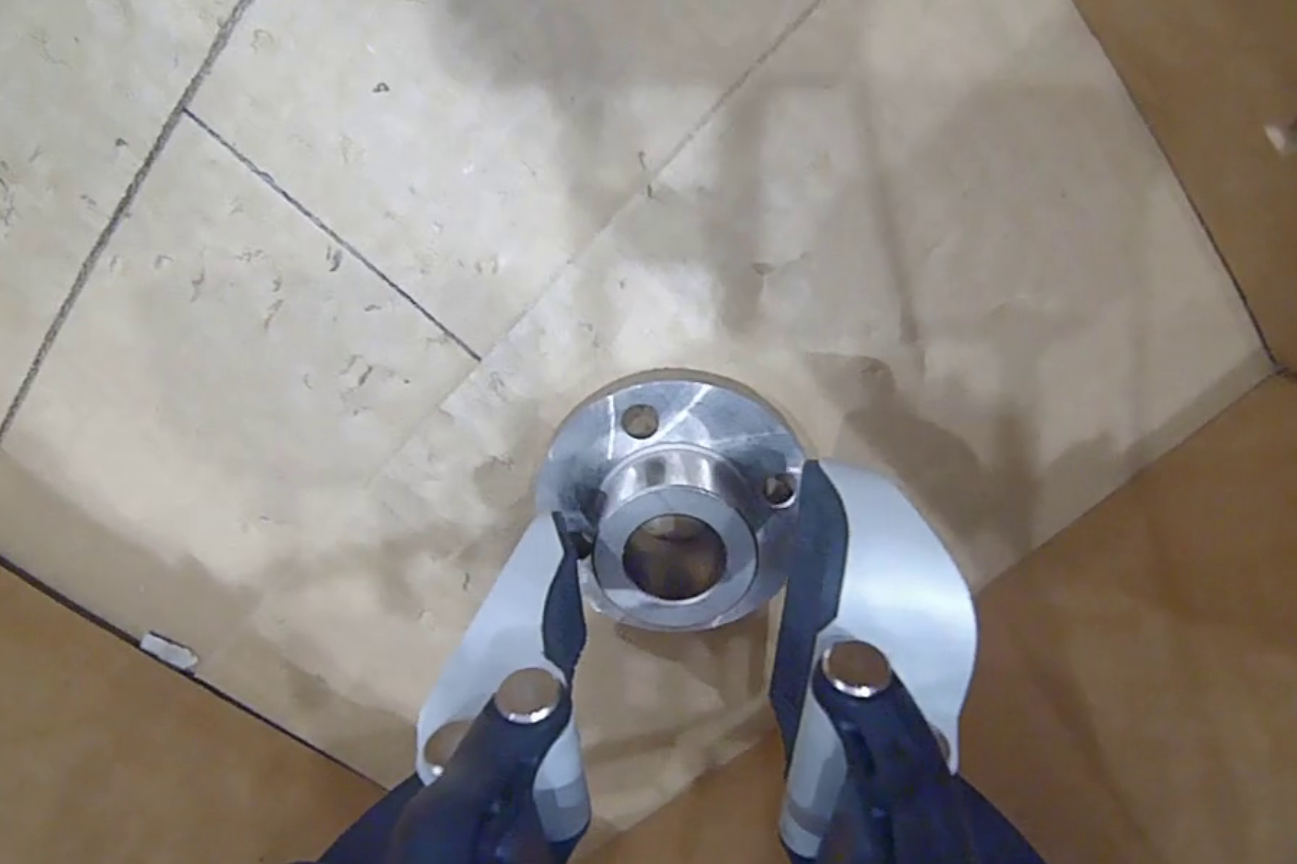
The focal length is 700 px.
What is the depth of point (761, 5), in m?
0.110
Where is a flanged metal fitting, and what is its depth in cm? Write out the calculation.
Position in the image: (680, 470)
Edge pixels: (646, 627), (686, 372)
Apparent span = sqrt((686 - 646)^2 + (627 - 372)^2) = 258 px
True span: about 5.1 cm
Depth = focal length * true span / apparent span = 700 * 5.1 / 258 = 13.8 cm
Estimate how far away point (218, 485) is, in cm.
14.3
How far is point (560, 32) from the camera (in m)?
0.111
